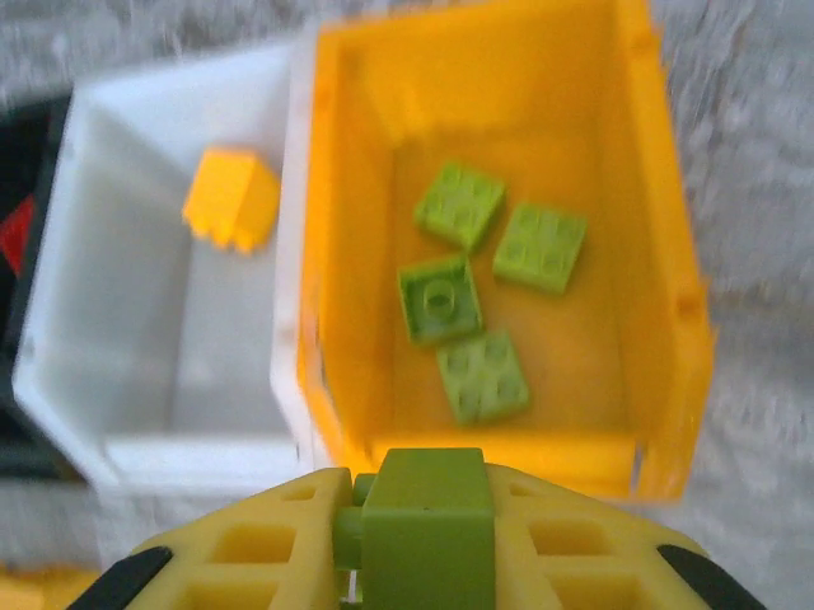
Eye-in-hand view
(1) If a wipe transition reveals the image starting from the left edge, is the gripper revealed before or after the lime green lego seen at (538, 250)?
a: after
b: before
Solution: b
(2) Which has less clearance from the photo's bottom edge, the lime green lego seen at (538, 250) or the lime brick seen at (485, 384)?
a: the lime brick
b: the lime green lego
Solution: a
